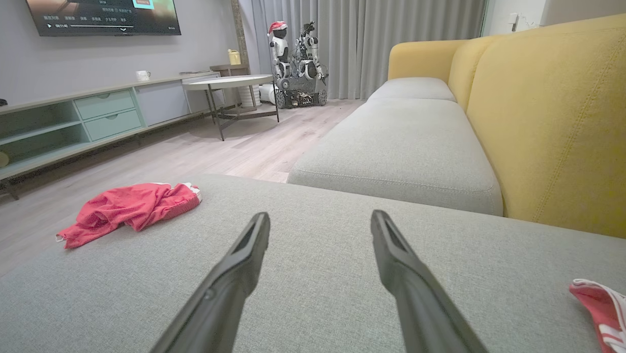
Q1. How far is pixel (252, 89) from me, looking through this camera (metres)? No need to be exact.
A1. 3.39 m.

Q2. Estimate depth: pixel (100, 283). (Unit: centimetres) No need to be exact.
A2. 32 cm.

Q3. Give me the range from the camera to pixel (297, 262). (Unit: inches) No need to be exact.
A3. 13 in.

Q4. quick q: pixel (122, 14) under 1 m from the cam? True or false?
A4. False.

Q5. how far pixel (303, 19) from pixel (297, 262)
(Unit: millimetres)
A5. 4104 mm.

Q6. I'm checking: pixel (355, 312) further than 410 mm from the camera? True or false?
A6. False.

